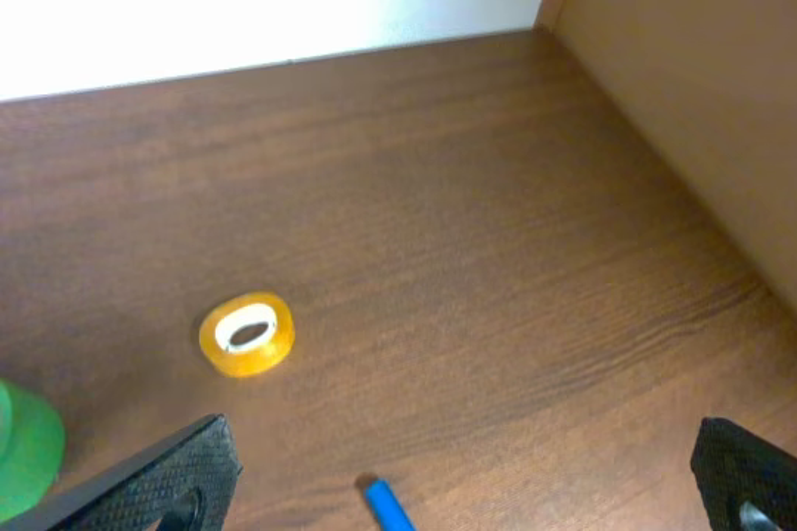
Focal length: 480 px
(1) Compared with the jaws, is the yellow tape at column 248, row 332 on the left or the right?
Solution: left
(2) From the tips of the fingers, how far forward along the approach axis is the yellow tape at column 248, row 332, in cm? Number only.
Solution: 21.3
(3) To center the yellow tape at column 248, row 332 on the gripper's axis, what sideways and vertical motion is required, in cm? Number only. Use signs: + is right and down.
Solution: -15.6, 11.3
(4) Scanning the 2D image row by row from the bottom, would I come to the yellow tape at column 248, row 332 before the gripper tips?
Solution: no
